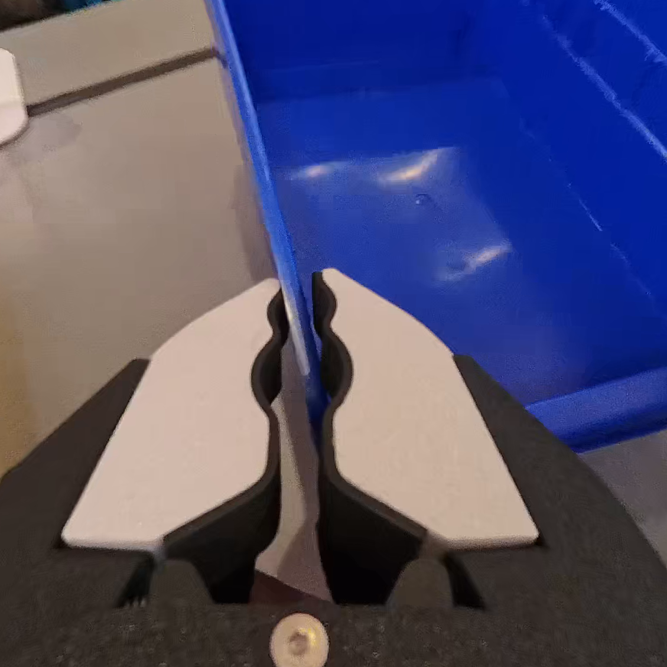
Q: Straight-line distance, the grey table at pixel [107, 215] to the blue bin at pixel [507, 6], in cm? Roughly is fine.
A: roughly 30 cm
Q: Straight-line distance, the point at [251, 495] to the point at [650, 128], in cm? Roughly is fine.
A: roughly 27 cm
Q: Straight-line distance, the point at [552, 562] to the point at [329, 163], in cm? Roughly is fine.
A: roughly 25 cm
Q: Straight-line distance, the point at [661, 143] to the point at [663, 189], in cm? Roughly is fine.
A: roughly 2 cm
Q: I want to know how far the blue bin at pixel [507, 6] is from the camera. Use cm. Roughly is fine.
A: Somewhere near 30 cm.
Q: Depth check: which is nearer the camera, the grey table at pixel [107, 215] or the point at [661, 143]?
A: The point at [661, 143] is closest.
